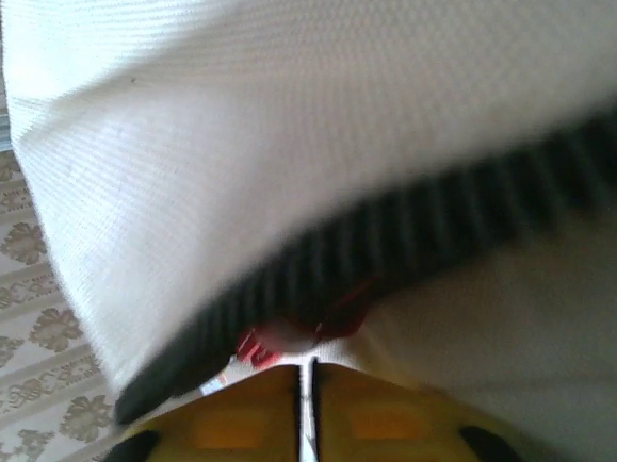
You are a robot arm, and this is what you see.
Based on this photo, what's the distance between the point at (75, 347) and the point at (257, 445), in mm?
It's about 686 mm.

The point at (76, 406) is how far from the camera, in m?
0.614 m.

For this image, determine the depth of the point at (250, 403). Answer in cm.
7.2 cm from the camera.

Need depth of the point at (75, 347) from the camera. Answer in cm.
Close to 63.1 cm.

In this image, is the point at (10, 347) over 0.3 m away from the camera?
Yes

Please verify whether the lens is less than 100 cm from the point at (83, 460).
Yes

